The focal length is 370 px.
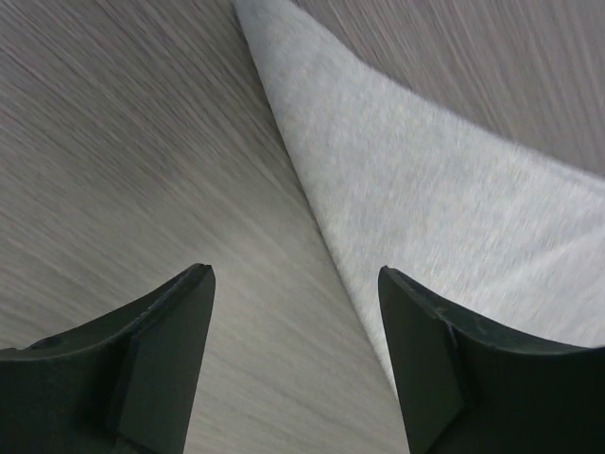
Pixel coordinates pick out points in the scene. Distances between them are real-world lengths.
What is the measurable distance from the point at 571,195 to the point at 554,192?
21 millimetres

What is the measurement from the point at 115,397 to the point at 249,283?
14.3 cm

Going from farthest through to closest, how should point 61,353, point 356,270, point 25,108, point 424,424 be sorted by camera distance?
point 356,270
point 25,108
point 424,424
point 61,353

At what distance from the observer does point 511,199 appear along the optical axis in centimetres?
27.0

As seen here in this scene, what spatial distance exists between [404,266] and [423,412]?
0.160 meters

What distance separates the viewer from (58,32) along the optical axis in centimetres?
14.5

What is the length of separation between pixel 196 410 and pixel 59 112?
0.184m

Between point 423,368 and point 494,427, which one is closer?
point 494,427

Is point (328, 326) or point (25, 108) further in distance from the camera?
point (328, 326)

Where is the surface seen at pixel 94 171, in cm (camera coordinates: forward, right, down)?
(16.6, -9.4, -2.6)

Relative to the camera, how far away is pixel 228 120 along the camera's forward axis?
0.591ft

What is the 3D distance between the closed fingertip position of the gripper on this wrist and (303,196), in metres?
0.070

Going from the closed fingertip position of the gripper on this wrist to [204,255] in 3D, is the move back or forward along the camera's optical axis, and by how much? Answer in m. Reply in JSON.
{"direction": "forward", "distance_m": 0.050}

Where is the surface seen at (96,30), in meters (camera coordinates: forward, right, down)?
(0.149, -0.084, -0.080)

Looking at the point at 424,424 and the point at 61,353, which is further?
the point at 424,424

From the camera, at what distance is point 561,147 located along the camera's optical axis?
0.274m

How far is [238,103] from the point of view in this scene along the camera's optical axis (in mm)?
179

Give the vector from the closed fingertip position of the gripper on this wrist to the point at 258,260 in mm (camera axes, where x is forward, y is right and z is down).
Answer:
(63, -22, 0)

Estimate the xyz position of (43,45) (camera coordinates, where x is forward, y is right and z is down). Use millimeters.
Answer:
(144, -102, -72)

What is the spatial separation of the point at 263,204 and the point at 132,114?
76 millimetres

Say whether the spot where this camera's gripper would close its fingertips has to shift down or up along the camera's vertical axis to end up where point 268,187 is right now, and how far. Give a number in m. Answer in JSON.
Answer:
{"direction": "up", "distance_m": 0.040}

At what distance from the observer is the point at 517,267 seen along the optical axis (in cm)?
30.0

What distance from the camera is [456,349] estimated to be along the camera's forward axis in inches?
3.06

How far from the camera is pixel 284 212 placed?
0.208 metres

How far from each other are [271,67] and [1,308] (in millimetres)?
166

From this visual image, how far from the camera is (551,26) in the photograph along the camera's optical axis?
0.233 metres

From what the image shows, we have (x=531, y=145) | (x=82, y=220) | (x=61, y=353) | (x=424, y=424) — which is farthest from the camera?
(x=531, y=145)
